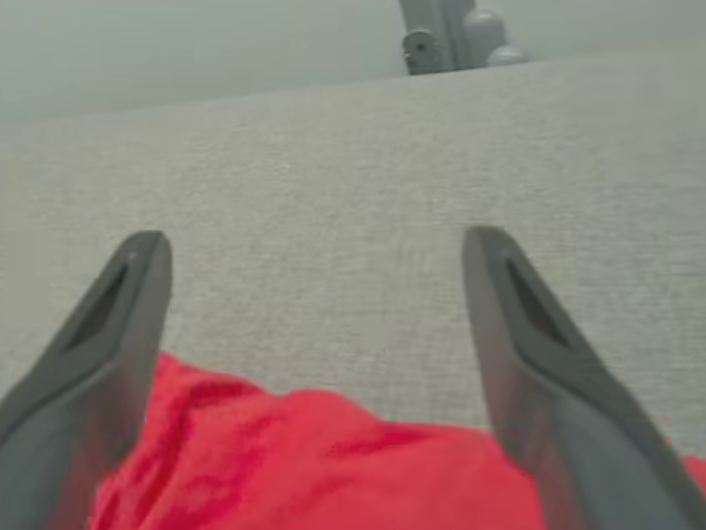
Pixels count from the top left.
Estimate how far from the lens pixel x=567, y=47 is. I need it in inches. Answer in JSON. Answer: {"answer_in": 28.3}
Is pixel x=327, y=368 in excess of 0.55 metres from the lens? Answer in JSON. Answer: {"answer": false}
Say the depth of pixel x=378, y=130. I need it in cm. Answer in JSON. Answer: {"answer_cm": 40.5}
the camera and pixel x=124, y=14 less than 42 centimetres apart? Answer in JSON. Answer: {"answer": false}
